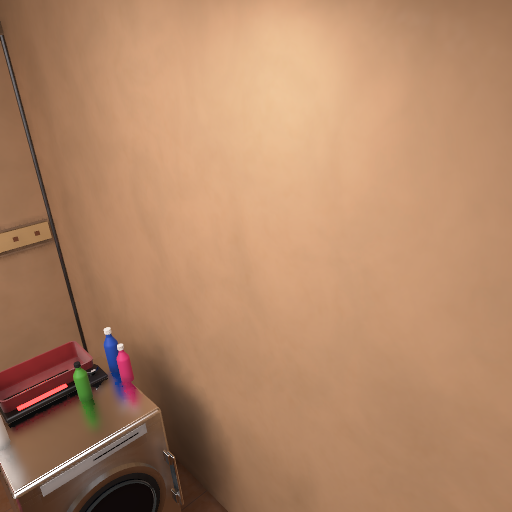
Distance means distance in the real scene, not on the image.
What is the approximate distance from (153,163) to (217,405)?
3.737ft

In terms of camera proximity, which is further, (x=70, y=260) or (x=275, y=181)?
(x=70, y=260)

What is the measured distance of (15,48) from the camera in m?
2.599

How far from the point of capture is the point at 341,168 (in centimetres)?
112.6

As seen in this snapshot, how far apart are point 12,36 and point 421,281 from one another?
8.849 ft

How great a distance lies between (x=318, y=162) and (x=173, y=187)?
0.769 meters

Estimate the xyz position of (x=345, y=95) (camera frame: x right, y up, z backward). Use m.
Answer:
(0.210, 0.377, -1.050)

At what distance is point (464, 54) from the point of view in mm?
832

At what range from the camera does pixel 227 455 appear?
7.193 feet

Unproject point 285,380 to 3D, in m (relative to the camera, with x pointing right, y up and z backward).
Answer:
(0.106, -0.449, -1.611)

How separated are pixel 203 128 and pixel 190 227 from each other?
0.422 m

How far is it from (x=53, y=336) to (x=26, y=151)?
134.4 cm

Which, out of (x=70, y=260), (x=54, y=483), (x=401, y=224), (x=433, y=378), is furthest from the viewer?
(x=70, y=260)

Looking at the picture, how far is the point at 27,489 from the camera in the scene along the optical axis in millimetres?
1633

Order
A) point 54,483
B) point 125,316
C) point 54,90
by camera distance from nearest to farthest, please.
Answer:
1. point 54,483
2. point 54,90
3. point 125,316

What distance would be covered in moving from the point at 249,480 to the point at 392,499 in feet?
2.947

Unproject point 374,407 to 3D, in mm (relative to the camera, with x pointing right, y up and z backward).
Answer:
(348, -445, -1312)

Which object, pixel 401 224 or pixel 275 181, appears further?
pixel 275 181

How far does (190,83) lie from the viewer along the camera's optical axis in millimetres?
1475

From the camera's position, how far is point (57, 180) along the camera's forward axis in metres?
2.786

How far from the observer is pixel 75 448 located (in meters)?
1.779

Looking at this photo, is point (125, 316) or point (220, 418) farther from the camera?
point (125, 316)

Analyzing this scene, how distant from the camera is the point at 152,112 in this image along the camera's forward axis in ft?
5.602
